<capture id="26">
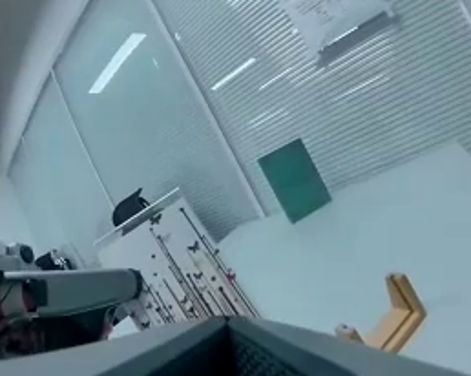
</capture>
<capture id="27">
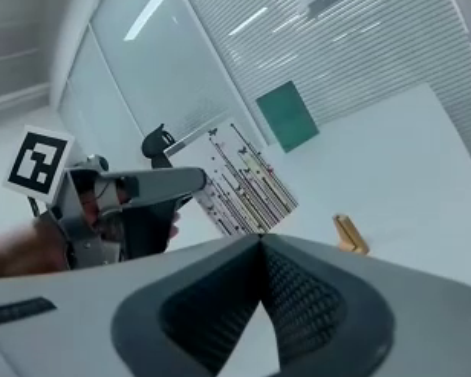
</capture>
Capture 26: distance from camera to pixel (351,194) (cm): 89.6
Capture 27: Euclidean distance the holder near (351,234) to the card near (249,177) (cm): 15.8
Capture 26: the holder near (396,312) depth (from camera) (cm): 28.9
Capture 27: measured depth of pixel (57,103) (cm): 298.9
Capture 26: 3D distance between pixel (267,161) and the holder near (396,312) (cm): 69.7
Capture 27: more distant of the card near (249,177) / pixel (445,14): pixel (445,14)
